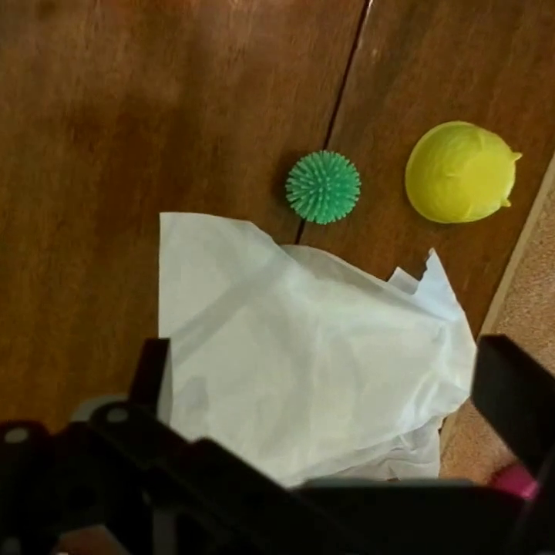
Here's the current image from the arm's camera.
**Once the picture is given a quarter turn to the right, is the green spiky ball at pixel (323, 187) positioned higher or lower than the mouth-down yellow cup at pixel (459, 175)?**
higher

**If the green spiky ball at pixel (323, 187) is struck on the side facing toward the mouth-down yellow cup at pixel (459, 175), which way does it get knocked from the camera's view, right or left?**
left

